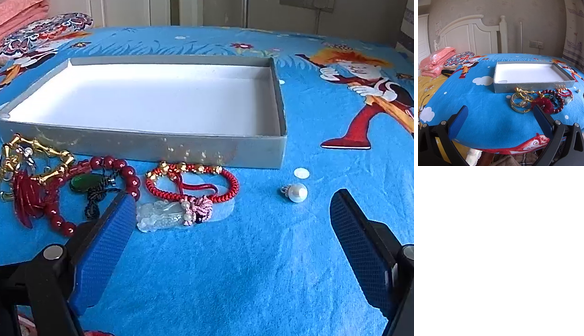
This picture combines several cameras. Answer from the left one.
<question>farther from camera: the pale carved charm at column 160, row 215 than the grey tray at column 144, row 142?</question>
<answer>Nope.</answer>
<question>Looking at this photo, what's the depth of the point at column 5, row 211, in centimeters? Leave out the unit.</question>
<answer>19.2</answer>
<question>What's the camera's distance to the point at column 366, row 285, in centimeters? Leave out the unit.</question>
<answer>7.5</answer>
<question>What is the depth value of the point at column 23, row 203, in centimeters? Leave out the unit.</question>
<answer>16.5</answer>
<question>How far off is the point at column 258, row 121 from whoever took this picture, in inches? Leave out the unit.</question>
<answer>10.8</answer>
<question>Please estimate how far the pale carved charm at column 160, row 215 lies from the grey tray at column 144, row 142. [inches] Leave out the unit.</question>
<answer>2.7</answer>
